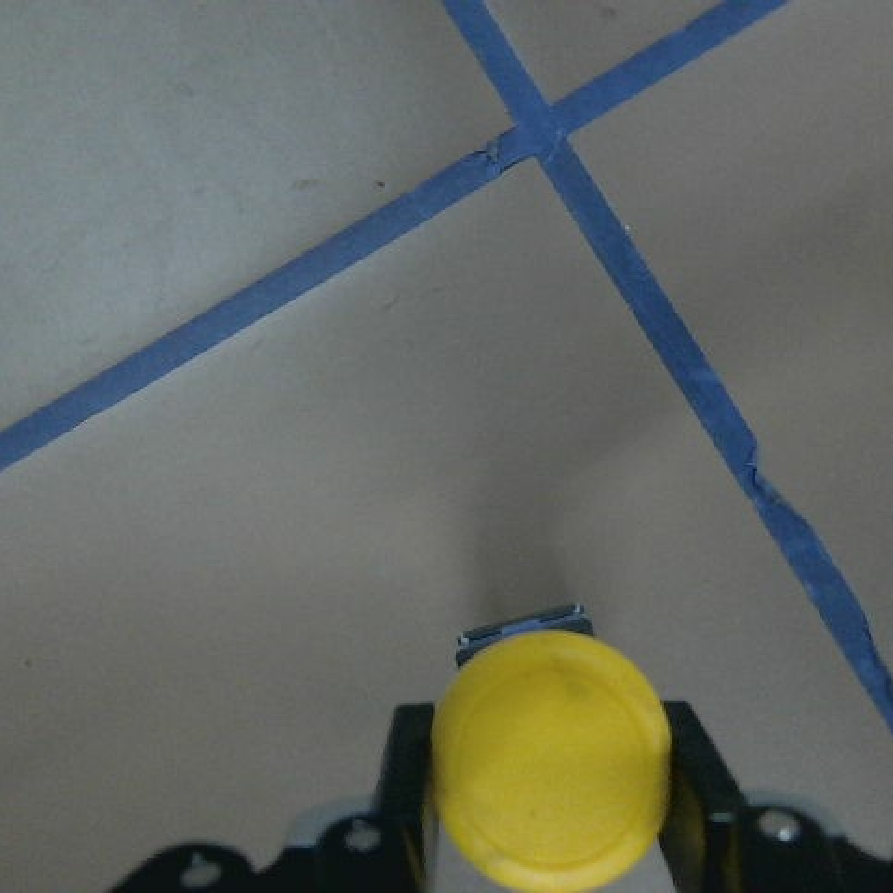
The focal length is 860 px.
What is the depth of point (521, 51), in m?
0.24
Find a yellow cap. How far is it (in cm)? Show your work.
Position in the image: (551, 726)
Opposite edges: (434, 761), (668, 761)
Size in pixels = 668 - 434 = 234 px
Actual size ~ 3.8 cm
Depth = focal length * actual size / size in pixels = 860 * 3.8 / 234 = 14.0 cm
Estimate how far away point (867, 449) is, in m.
0.23
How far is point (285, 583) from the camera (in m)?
0.24
